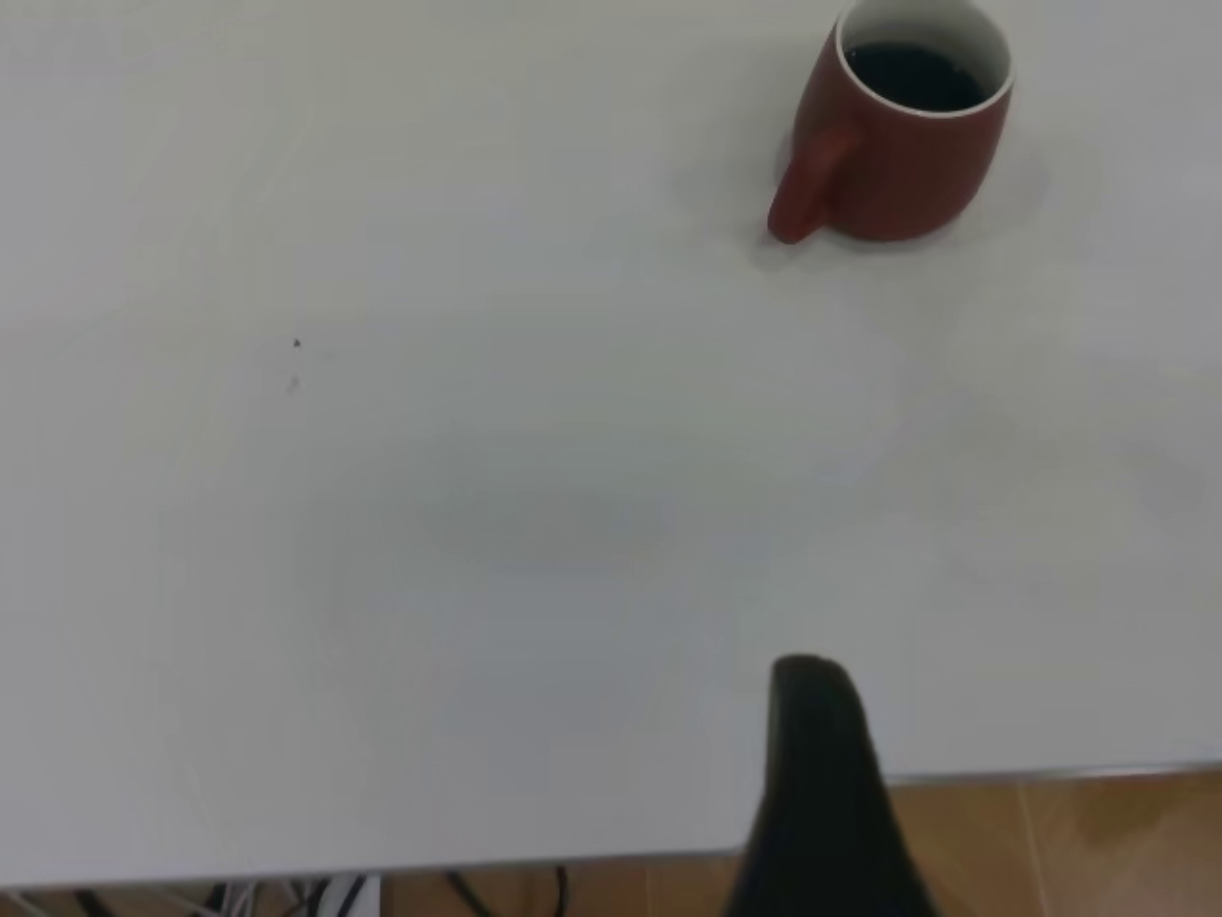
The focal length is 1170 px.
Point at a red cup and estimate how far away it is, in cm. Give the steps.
Pixel: (881, 170)
Opposite edges: (802, 100), (991, 154)
Size in the image = sqrt((991 - 802)^2 + (154 - 100)^2) = 197 px
Real size: about 8.6 cm
Depth = focal length * real size / size in the image = 1170 * 8.6 / 197 = 51.1 cm
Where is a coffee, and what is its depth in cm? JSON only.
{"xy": [909, 75], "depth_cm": 53.4}
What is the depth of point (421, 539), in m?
0.500
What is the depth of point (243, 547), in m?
0.497
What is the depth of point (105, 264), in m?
0.558
